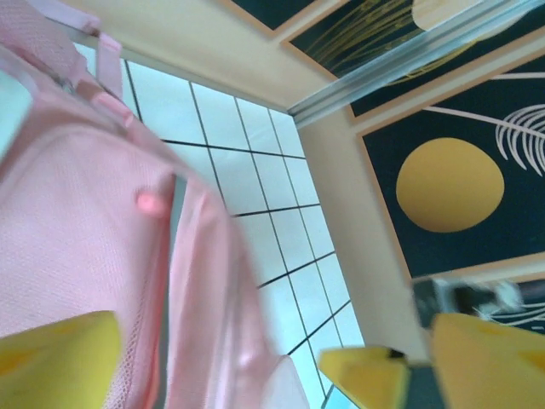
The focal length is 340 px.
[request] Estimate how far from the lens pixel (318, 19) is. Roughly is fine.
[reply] 48 cm
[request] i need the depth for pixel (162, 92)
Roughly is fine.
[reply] 42 cm
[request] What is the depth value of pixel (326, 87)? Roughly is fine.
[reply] 70 cm
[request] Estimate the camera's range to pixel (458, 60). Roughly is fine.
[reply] 61 cm
